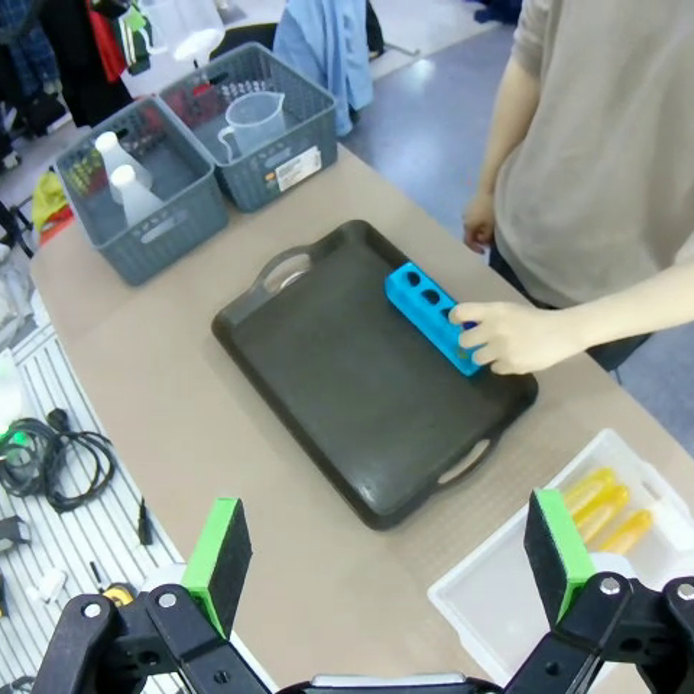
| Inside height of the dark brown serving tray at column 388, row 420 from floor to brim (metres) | 0.022 metres |
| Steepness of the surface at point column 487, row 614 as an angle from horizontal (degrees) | 2° |
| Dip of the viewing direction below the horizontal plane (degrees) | 63° |
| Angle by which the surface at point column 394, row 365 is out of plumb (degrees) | 90° |
